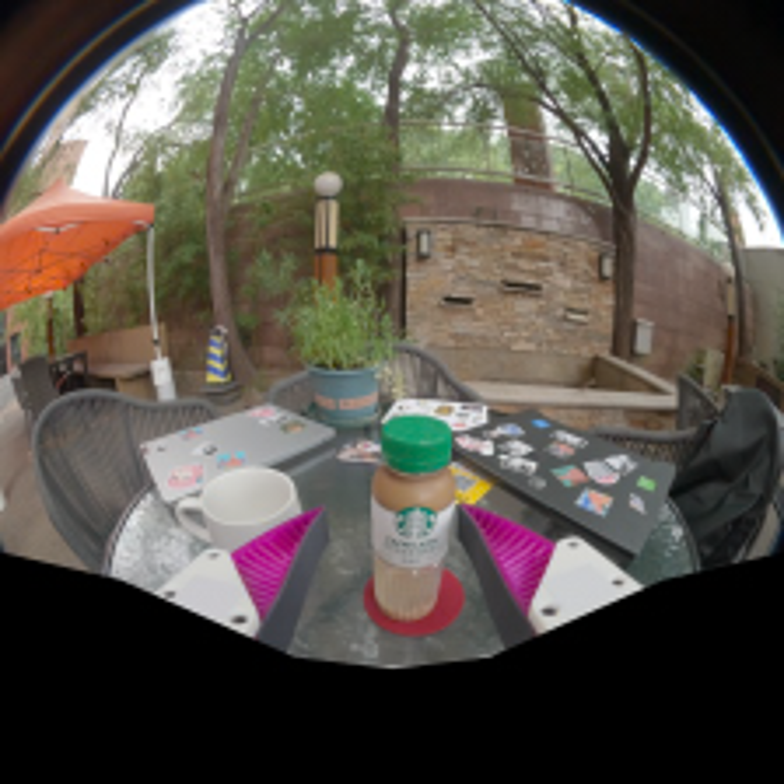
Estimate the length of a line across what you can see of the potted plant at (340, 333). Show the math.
Actual span ≈ 27.3 cm
Opposite edges: (322, 283), (372, 418)
Apparent span = √((372 − 322)² + (418 − 283)²) = 144 px
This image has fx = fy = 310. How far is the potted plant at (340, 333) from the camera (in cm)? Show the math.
Distance from the camera = focal length × actual span / apparent span = 310 × 27.3 / 144 = 58.8 cm
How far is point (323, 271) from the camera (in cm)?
236.9
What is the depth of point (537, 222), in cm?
286.4
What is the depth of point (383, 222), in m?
2.456
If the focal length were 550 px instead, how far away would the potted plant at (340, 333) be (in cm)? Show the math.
Distance from the camera = focal length × actual span / apparent span = 550 × 27.3 / 144 = 104.3 cm
